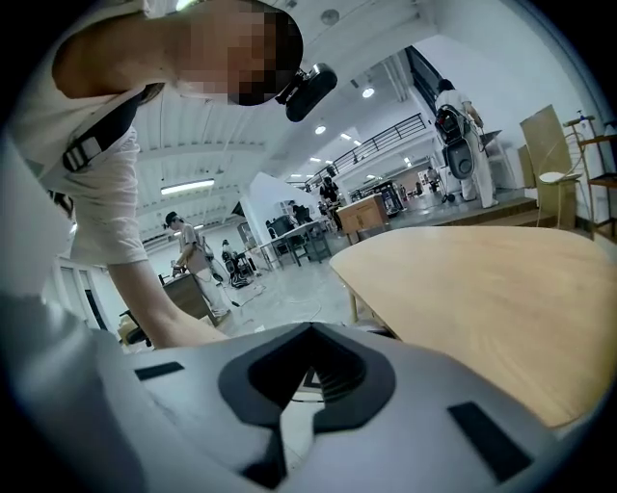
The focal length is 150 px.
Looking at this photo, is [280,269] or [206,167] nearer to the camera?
[206,167]

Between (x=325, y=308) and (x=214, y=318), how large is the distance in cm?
146.2

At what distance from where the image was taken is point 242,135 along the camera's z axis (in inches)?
88.65

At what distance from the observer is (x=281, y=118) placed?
2241mm

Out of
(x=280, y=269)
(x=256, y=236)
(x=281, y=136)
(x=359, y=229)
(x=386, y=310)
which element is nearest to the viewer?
(x=386, y=310)

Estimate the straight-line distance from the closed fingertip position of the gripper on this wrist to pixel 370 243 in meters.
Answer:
0.751

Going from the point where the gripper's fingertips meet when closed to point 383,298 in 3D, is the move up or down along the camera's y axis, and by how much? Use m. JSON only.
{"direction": "down", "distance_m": 0.054}

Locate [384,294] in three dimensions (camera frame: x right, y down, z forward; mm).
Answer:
(166, 102, 302)

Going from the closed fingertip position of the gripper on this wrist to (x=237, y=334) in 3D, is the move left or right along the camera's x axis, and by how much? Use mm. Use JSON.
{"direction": "left", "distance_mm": 722}

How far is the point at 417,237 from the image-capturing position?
53.4 cm

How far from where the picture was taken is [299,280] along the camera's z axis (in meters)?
2.234

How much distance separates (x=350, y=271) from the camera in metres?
0.518

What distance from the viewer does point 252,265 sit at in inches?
170.19

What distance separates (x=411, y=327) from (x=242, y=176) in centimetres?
459.5

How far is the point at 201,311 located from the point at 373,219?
2.463 metres

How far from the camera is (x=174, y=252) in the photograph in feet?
13.447

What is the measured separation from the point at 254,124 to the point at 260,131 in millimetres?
250

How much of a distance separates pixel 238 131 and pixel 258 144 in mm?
672

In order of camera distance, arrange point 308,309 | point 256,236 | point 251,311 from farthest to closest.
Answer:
1. point 256,236
2. point 251,311
3. point 308,309

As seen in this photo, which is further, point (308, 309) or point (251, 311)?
point (251, 311)

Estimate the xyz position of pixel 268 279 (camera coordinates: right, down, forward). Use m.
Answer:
(-0.918, 0.673, 3.096)

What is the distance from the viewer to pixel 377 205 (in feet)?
5.583

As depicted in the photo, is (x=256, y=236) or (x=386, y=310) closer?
(x=386, y=310)

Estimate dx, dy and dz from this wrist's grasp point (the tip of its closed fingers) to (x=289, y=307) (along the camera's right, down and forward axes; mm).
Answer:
(-209, 559, 1349)

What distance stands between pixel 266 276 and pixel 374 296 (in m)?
3.436

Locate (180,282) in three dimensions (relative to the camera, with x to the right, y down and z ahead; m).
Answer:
(-1.538, 0.399, 1.377)

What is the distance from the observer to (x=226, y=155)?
2555mm
